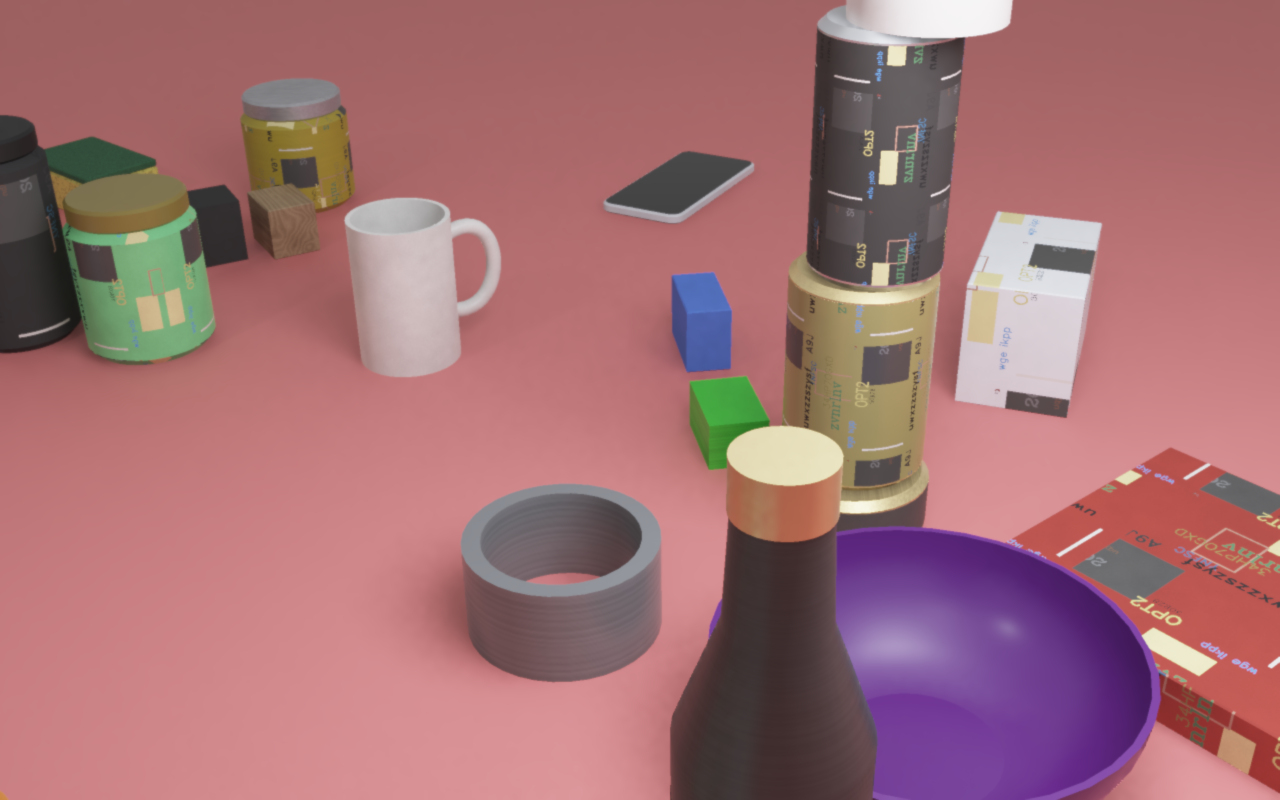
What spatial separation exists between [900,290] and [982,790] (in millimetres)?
230

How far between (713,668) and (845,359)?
1.025 feet

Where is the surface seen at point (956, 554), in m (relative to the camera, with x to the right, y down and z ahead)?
(0.145, 0.071, 0.640)

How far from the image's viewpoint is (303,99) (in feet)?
3.707

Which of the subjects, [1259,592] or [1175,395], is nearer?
[1259,592]

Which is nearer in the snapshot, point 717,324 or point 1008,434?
point 1008,434

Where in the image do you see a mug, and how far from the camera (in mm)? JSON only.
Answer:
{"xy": [411, 283], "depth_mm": 876}

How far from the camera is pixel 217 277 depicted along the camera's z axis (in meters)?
1.052

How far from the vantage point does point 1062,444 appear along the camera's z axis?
81.9 cm

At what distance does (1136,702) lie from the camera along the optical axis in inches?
22.00

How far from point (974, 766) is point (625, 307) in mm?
491

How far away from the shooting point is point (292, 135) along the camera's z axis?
1126mm

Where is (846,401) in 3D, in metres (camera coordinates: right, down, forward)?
(0.101, 0.001, 0.685)

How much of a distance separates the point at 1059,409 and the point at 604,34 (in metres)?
0.995

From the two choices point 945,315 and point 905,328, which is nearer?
point 905,328

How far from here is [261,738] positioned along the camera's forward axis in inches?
23.93

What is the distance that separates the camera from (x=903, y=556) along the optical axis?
64.5 cm

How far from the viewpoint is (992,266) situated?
0.850 meters

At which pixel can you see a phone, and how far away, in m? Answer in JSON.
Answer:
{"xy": [678, 187], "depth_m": 1.188}
